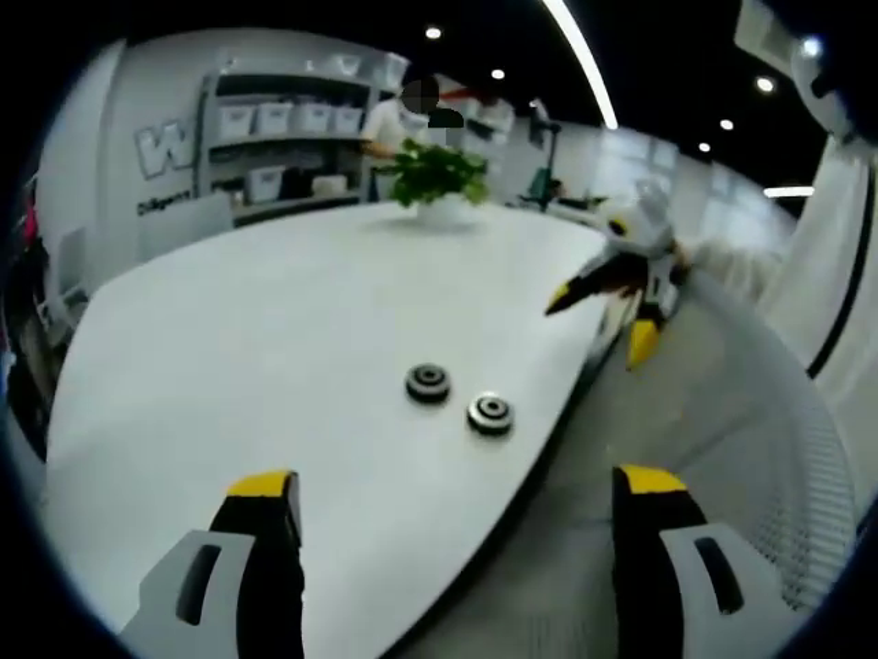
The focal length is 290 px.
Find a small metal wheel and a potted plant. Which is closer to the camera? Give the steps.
Small metal wheel: at (428, 383), depth ≈ 26.9 cm
Potted plant: at (436, 177), depth ≈ 80.1 cm
Depths: 26.9 < 80.1
Closer: small metal wheel
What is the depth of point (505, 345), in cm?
37.4
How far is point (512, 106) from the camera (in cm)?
357.1
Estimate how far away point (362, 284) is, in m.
0.486
